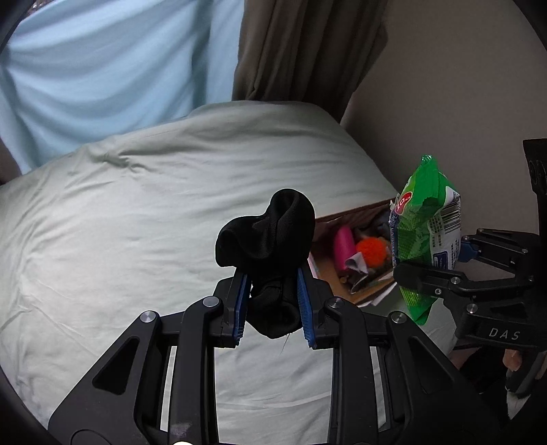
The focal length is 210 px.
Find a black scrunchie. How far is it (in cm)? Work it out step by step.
Location: (270, 244)
Opposite edges: (215, 254), (299, 266)
Apparent size = √((299 − 215)² + (266 − 254)²) = 85 px
Real size ≈ 4.5 cm
Distance from the camera = focal length × real size ÷ apparent size = 210 × 4.5 ÷ 85 = 11.1 cm
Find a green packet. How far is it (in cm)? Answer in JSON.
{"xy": [424, 217], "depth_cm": 13.7}
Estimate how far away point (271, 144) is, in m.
0.619
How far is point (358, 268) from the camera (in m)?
0.377
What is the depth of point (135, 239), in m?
0.392
